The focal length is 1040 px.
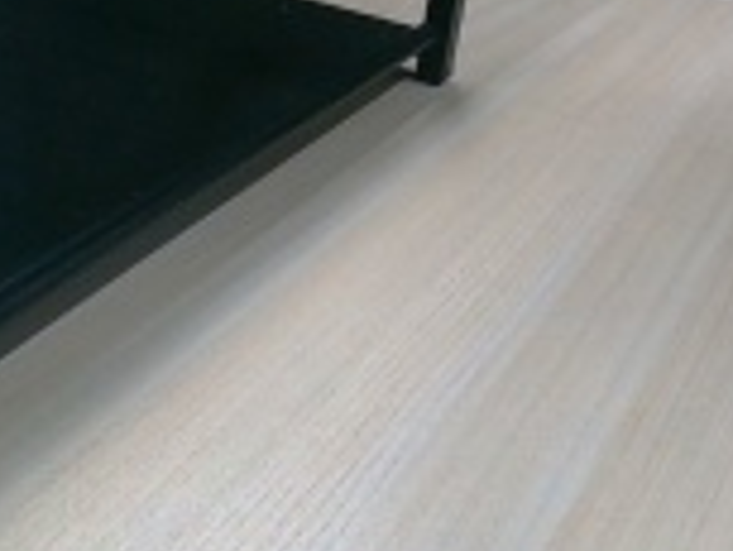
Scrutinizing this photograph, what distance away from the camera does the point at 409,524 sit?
20.5cm

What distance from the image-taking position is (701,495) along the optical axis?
22.4cm

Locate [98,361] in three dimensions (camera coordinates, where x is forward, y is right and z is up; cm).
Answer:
(22.8, -6.0, -1.9)

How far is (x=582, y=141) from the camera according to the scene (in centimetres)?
36.5

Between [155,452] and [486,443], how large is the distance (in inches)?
2.81

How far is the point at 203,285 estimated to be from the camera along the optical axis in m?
0.26

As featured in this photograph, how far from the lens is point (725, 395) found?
0.26 meters

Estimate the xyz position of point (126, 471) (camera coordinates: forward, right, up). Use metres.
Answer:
(0.202, -0.047, -0.039)

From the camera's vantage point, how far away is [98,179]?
0.28m

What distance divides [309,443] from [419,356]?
1.69 inches

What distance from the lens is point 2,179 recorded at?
26.9cm

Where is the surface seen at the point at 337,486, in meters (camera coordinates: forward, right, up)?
(0.210, -0.006, -0.042)

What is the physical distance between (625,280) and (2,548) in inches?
7.17

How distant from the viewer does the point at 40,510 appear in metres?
0.19

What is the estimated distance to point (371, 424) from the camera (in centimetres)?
22.7
